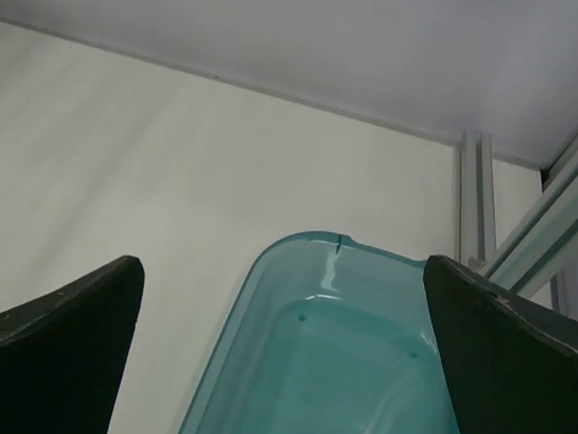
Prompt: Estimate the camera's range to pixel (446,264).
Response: About 134 mm.

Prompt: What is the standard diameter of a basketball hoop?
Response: 18 inches (about 46 centimetres)

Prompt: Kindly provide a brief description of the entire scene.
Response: A translucent teal container with rounded corners lies on a pale, flat surface, and no objects are visible in the part of it that can be seen. Grey metal bars stand at the right, and a plain light grey panel extends across the background. Two dark gripper fingers enter the view from the lower left and lower right.

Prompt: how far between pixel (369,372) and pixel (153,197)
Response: About 335 mm.

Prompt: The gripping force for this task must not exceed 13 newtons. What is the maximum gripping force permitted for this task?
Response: 13 newtons

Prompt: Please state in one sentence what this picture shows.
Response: The picture shows a translucent teal container on a pale surface, viewed between two dark gripper fingers.

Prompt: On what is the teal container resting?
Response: The teal container is resting on a pale, flat surface.

